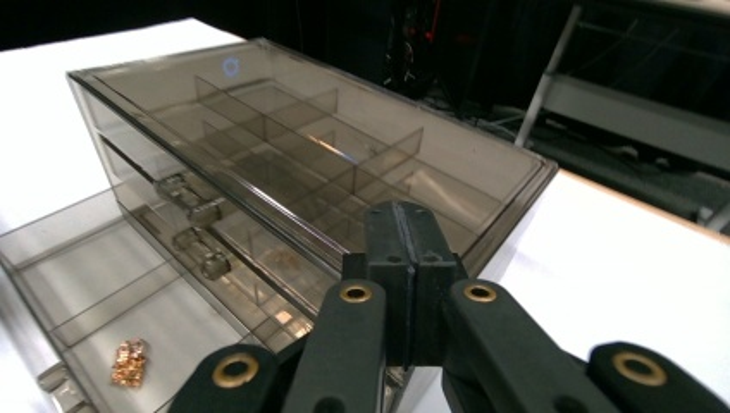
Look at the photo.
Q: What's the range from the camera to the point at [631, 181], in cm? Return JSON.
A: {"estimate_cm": 171.9}
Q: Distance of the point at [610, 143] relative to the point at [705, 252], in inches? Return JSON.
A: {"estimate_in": 75.9}
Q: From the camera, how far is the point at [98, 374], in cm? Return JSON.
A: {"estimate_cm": 18.6}
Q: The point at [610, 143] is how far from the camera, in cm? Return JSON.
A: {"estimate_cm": 192.3}
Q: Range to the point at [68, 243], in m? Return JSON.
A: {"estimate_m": 0.245}
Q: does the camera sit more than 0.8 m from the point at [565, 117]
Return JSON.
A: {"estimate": true}
